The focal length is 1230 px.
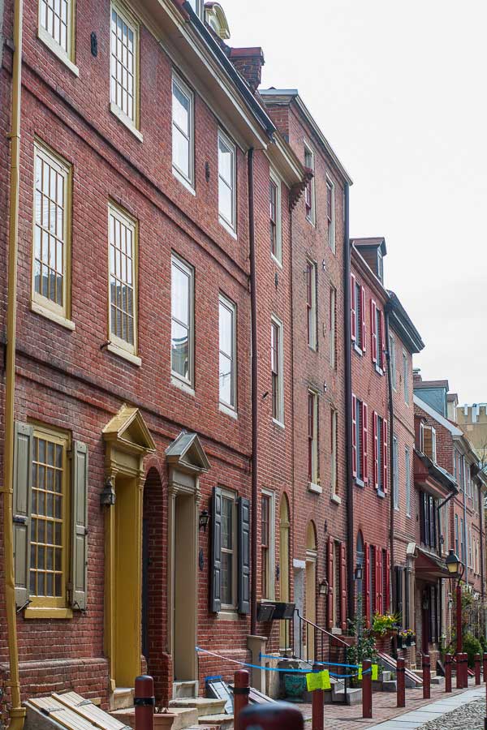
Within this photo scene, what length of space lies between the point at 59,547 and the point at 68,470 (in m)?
0.78

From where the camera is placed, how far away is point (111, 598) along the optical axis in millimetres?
13367

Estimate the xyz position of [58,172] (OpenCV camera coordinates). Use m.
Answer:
(-1.92, -2.00, 12.78)

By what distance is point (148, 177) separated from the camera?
50.8ft

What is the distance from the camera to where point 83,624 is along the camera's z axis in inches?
500

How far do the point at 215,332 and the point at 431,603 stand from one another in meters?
27.1

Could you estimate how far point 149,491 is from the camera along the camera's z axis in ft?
51.6

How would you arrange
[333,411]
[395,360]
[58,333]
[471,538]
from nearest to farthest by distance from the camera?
1. [58,333]
2. [333,411]
3. [395,360]
4. [471,538]

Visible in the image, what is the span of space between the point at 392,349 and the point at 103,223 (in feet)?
78.9

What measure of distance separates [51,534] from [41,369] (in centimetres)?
164

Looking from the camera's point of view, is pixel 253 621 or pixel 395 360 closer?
pixel 253 621

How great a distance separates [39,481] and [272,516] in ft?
33.6

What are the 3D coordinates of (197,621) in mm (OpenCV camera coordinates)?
(-623, 3493, 16750)

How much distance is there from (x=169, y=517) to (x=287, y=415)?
763cm

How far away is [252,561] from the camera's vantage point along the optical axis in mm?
19641

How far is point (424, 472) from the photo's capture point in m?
40.2

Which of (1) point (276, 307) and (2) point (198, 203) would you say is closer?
(2) point (198, 203)

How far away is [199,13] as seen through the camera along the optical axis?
61.3 ft

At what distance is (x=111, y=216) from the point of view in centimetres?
1435

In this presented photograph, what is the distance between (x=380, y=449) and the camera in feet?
112

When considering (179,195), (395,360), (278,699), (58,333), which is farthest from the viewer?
(395,360)

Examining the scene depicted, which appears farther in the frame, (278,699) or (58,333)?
(278,699)

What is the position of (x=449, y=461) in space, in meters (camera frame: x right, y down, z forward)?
(8.81, 4.16, 52.78)
